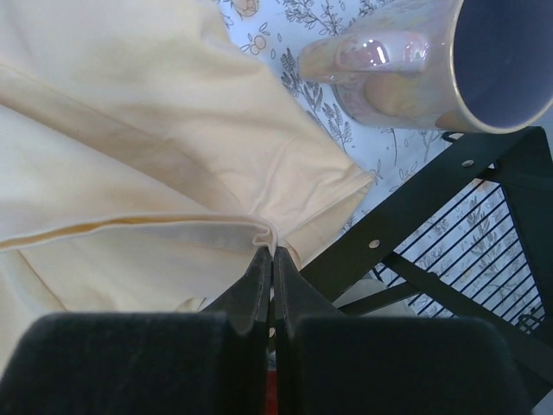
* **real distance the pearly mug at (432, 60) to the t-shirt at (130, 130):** 0.178 metres
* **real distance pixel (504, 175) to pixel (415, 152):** 0.083 metres
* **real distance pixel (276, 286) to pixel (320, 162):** 0.181 metres
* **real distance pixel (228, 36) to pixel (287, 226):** 0.141 metres
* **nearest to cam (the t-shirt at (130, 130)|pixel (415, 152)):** the t-shirt at (130, 130)
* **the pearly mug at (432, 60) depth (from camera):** 0.160 metres
